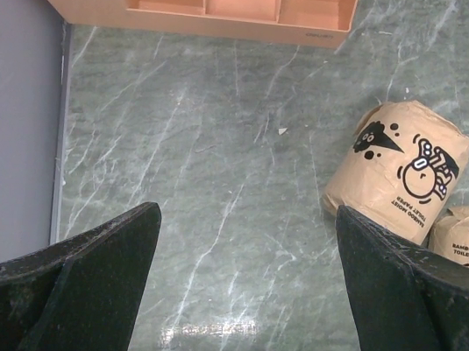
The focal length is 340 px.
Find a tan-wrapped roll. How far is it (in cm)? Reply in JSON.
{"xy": [402, 168], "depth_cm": 31.1}
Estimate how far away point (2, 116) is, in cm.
31.4
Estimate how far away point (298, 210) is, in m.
0.399
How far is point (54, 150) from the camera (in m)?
0.386
